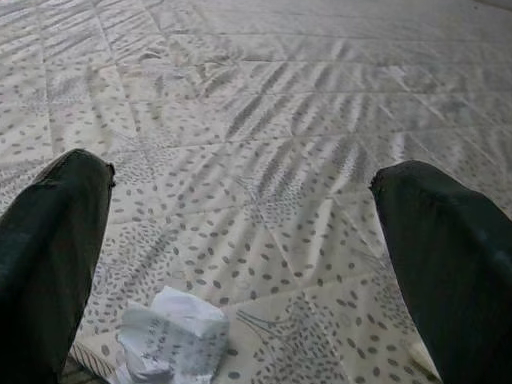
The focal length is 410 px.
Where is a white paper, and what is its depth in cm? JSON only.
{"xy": [173, 339], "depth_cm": 28.5}
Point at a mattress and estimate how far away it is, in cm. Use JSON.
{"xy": [248, 71], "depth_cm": 62.8}
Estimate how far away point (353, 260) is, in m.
0.39
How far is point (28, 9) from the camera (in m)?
0.66
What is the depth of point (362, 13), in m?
0.90
